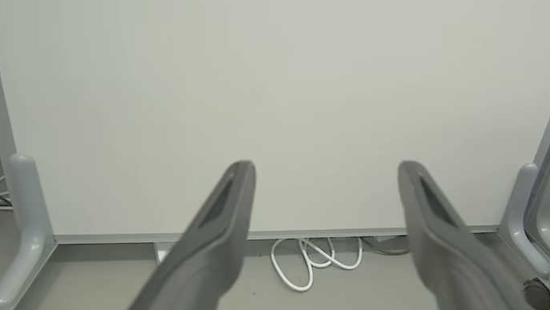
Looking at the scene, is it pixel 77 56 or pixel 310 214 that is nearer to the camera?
pixel 77 56

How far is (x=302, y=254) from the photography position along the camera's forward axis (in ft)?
2.756

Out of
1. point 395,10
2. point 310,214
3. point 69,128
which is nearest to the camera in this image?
point 395,10

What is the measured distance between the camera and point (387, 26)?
60.8cm

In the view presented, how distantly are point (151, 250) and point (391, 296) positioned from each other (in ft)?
1.628

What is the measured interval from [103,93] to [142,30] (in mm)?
120

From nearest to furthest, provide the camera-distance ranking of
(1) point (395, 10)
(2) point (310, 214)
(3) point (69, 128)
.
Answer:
(1) point (395, 10), (3) point (69, 128), (2) point (310, 214)

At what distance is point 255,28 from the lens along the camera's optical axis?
606mm

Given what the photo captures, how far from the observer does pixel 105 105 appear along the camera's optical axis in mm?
657

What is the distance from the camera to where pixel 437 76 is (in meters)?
0.648

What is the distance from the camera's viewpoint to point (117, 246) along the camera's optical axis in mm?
863

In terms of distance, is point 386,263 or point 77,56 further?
point 386,263

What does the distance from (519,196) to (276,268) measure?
54.1 cm

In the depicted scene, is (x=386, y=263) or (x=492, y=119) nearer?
(x=492, y=119)

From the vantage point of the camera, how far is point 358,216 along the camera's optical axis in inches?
30.69

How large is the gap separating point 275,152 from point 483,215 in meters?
0.484

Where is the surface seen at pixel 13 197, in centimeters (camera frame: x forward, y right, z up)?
(72.1, -43.4, -7.2)

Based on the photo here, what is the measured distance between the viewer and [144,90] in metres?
0.648

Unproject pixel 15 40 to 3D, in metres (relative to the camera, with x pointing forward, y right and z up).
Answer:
(0.609, -0.369, 0.165)

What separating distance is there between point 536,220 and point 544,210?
29 millimetres

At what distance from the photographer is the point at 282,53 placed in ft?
2.050

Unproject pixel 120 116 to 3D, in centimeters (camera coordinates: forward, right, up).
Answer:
(66.7, -24.3, 6.2)

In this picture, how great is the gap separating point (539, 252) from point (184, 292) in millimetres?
897
